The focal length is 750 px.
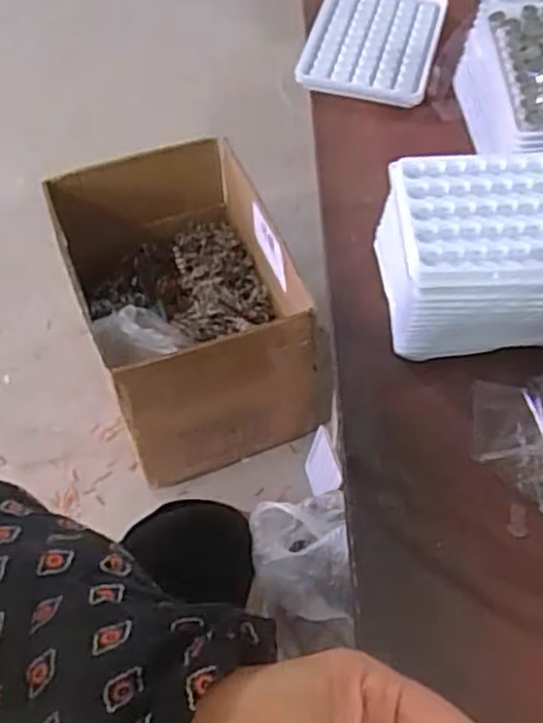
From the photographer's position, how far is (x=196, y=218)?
1.270 meters

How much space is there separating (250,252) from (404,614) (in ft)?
2.965

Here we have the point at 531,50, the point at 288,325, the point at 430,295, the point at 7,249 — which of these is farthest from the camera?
the point at 7,249

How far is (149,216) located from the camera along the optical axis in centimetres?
125.8

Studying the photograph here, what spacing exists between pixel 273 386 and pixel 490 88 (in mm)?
636

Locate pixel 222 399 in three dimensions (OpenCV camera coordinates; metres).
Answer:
(-0.065, 0.052, 1.041)

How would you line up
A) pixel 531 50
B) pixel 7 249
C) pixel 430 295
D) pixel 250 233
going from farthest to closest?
pixel 7 249
pixel 250 233
pixel 531 50
pixel 430 295

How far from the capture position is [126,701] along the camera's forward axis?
0.734 feet

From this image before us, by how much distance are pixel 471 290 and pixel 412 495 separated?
111 mm

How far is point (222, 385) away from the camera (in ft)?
3.350

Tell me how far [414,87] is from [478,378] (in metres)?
0.247

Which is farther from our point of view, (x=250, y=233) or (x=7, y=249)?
(x=7, y=249)

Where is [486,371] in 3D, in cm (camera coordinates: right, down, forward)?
(12.4, 0.5, 42.4)

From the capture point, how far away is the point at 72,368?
131.8 centimetres

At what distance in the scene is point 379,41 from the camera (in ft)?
1.902

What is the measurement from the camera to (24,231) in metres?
1.529

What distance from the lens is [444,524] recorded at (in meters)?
0.376

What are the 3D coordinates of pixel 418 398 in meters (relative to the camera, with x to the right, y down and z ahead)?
(0.083, 0.021, 0.417)

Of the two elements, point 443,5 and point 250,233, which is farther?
point 250,233

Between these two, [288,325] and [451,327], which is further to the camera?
[288,325]

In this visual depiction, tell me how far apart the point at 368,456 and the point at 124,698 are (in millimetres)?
205

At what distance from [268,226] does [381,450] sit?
775 millimetres

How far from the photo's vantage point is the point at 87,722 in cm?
22.1
